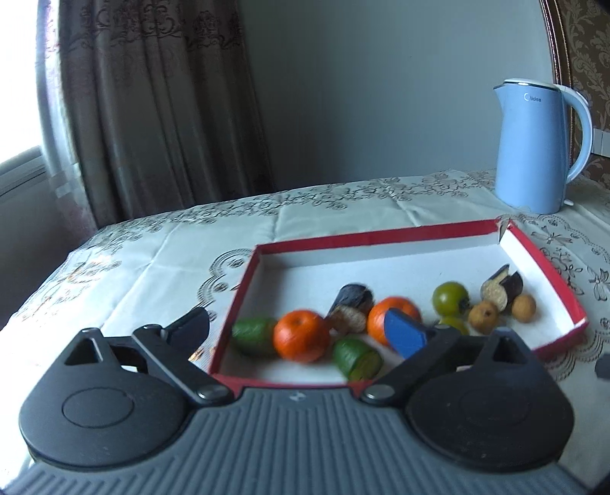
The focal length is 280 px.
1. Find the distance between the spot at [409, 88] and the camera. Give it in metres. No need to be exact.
Estimated at 0.91 metres.
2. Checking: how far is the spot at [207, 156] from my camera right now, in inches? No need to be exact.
Estimated at 37 inches.
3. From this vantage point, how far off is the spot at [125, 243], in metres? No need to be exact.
Somewhere near 0.48 metres.
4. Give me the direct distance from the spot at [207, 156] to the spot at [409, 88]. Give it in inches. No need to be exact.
It's about 31 inches.
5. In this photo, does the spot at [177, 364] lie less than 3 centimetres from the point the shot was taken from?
no
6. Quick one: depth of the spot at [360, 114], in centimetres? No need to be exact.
That's 103 centimetres.
